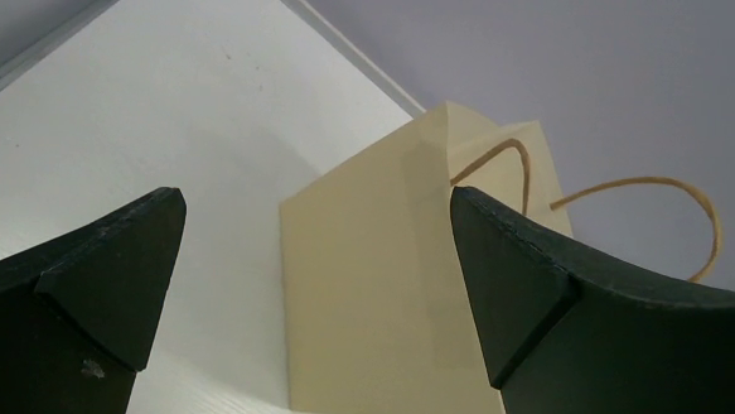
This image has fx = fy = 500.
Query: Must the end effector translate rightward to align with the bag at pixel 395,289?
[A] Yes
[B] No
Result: [A] Yes
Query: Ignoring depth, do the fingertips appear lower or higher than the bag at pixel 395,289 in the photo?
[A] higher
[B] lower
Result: [A] higher
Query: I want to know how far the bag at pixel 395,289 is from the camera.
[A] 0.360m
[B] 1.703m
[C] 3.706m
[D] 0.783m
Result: [A] 0.360m
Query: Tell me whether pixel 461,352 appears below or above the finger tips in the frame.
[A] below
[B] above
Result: [A] below
